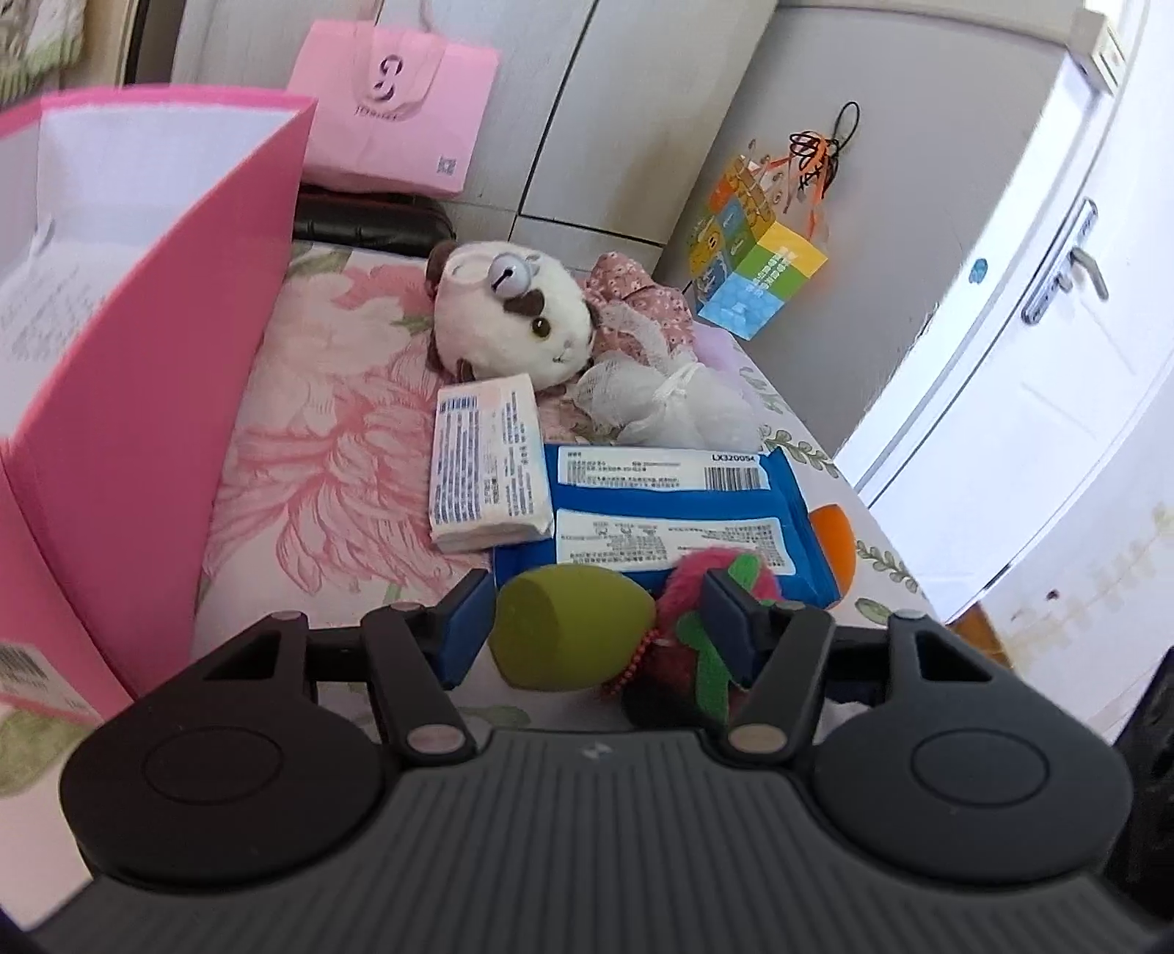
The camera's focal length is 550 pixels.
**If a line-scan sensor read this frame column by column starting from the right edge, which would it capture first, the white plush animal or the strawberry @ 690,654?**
The strawberry.

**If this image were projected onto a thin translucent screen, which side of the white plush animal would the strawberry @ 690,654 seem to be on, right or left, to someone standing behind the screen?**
Left.

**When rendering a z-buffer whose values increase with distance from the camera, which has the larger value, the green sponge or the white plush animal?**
The white plush animal.

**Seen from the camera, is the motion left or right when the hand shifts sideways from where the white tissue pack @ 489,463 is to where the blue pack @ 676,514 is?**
Right.

